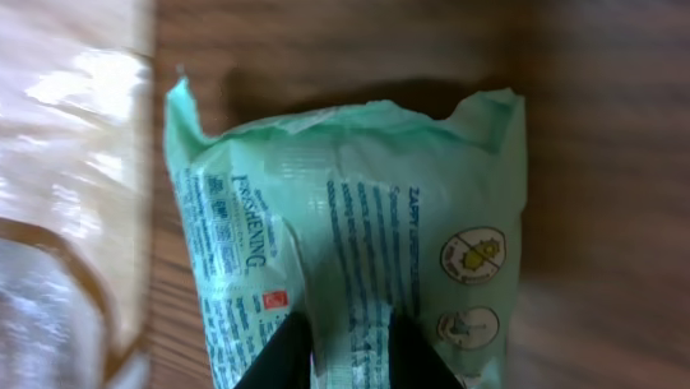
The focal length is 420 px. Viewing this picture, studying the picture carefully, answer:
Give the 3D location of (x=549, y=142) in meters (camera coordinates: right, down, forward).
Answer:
(0.044, -0.011, 0.087)

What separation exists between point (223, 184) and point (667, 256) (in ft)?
0.315

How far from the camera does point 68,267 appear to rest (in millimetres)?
124

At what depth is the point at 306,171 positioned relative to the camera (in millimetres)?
79

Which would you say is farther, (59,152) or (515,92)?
(59,152)

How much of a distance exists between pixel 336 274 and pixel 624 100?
2.70 inches

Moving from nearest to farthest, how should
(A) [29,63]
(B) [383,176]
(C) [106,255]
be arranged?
(B) [383,176], (A) [29,63], (C) [106,255]

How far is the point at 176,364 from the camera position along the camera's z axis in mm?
148

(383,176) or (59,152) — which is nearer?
(383,176)

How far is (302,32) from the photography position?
0.097 metres

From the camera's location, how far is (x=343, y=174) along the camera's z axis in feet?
0.253

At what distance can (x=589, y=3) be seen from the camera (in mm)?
77

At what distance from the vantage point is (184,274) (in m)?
0.133

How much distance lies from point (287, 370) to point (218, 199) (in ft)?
0.123

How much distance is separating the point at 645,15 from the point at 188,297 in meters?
0.141

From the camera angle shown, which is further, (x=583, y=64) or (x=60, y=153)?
(x=60, y=153)

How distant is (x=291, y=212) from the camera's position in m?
0.083

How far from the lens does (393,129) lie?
76 mm

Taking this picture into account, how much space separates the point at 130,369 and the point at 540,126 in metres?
0.150

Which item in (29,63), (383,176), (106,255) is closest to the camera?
(383,176)

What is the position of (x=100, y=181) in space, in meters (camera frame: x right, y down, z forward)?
(-0.069, -0.004, 0.119)

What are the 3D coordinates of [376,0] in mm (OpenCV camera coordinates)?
(7, -43, 89)
